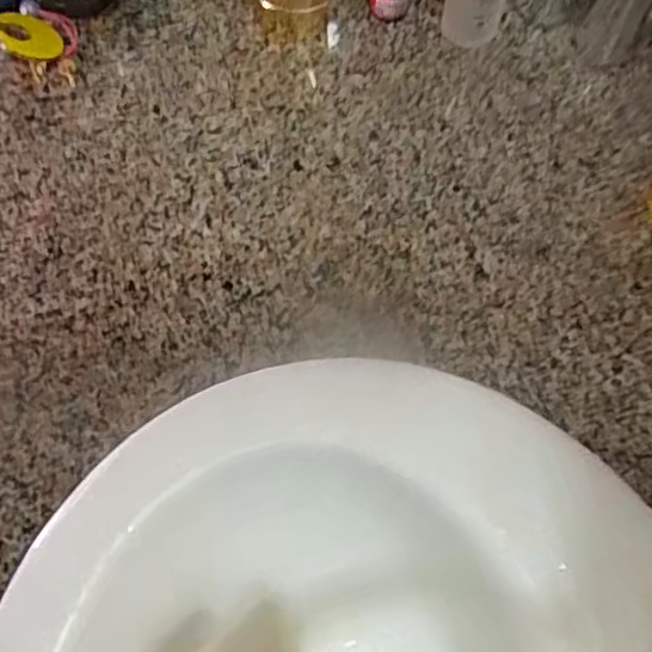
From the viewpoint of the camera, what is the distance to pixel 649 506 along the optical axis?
46.7 centimetres

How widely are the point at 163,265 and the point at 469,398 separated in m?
0.22

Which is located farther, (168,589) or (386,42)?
(386,42)

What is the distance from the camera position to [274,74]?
1.833ft

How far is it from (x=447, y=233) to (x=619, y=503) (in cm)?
19.9

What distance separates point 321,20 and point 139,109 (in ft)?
0.51

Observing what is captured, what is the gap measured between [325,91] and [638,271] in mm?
252

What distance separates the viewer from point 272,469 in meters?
0.47

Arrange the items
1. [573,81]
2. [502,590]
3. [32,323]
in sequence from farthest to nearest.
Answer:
[573,81] > [32,323] > [502,590]

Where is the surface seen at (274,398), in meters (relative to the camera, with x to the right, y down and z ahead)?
(-0.033, 0.045, 0.481)

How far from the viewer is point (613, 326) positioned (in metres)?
0.50

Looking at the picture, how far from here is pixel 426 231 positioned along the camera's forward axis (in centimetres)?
52.2

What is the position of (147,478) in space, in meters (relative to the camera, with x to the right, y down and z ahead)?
(-0.108, 0.092, 0.464)

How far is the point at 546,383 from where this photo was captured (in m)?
0.49

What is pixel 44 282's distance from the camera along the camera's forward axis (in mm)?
510

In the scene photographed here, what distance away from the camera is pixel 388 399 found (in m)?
0.48

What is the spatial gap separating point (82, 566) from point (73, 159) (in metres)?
0.28

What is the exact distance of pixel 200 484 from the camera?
1.532 feet

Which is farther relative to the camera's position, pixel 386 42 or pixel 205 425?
pixel 386 42

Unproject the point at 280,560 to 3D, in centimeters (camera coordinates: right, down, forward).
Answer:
(-3.1, 15.6, 51.9)

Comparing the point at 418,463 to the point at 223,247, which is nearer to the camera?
the point at 418,463

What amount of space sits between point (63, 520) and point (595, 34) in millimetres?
490

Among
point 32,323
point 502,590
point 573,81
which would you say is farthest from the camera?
point 573,81
